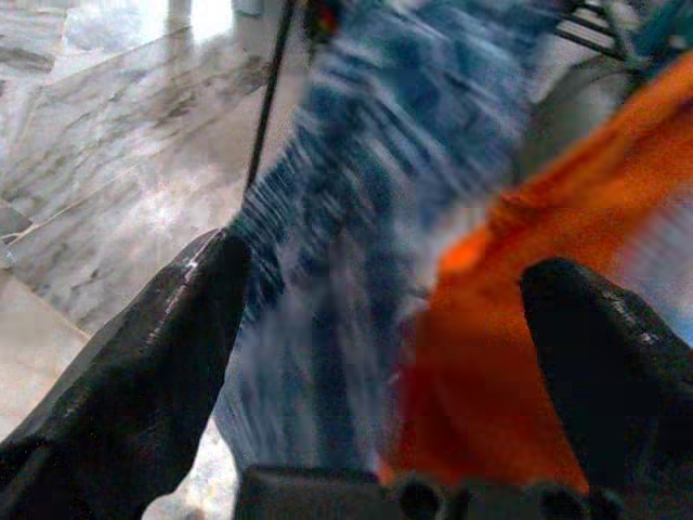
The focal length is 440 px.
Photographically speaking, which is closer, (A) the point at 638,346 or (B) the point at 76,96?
(A) the point at 638,346

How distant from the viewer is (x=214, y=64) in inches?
44.90

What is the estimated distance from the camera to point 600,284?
0.274 ft

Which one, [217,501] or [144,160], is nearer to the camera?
[217,501]

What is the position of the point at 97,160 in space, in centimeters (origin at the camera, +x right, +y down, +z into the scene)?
(-51.1, -18.8, 88.5)

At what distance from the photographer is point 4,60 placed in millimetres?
966

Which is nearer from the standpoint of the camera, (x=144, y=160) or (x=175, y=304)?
(x=175, y=304)

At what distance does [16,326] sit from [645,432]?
0.849 metres

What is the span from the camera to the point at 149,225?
840mm

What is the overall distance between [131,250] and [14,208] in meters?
0.219

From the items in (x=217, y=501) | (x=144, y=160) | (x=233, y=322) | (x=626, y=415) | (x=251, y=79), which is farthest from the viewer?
(x=251, y=79)

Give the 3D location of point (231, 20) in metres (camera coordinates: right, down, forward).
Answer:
(-0.340, -0.677, 1.261)

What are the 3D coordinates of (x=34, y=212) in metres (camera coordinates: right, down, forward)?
(-0.576, -0.073, 0.793)

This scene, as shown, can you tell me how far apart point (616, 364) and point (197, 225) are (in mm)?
871

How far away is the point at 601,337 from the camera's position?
76mm

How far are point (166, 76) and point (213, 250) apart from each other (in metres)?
1.154

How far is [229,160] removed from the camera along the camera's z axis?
0.978m

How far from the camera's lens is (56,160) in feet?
2.823

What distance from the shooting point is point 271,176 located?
4.92 inches

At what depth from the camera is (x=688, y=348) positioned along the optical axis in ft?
0.223

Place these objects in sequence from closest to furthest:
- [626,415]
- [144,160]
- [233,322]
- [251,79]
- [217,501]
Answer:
[626,415], [233,322], [217,501], [144,160], [251,79]

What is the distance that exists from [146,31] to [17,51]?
0.295m

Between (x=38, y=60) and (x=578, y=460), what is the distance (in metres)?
1.271
